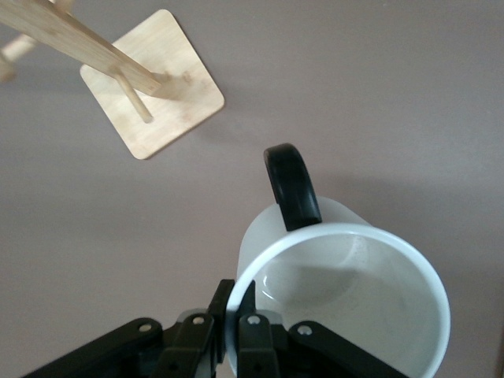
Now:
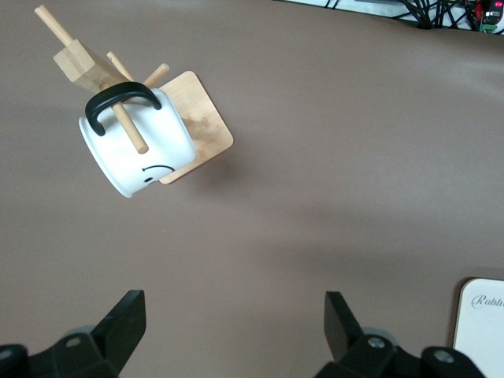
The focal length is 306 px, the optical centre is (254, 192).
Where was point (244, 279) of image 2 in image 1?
hidden
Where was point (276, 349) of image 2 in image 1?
hidden
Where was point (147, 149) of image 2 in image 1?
moved
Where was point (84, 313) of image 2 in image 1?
[59, 316]
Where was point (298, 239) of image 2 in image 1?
hidden
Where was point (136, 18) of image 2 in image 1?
out of view
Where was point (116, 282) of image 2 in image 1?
[92, 280]
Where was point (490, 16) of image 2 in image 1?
out of view
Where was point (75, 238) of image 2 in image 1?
[39, 229]
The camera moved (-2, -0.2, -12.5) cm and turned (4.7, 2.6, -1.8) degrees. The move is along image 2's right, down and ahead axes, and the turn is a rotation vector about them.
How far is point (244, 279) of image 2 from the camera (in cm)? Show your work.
In image 1: hidden, so can't triangulate
Depth by eye ≈ 59.7 cm
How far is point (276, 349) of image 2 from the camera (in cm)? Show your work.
In image 1: hidden, so can't triangulate
Depth by eye ≈ 60.2 cm
